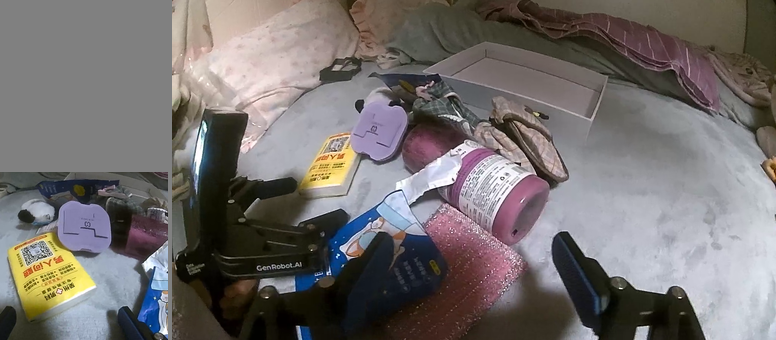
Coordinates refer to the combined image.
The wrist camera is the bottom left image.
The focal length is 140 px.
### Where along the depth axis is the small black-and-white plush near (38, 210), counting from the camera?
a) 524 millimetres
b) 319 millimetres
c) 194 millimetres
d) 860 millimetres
c) 194 millimetres

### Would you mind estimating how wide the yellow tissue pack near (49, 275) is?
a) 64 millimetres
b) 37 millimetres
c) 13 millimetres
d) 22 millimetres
a) 64 millimetres

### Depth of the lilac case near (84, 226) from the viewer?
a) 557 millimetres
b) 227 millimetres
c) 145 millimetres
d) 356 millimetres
c) 145 millimetres

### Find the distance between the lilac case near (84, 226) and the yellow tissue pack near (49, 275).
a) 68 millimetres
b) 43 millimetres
a) 68 millimetres

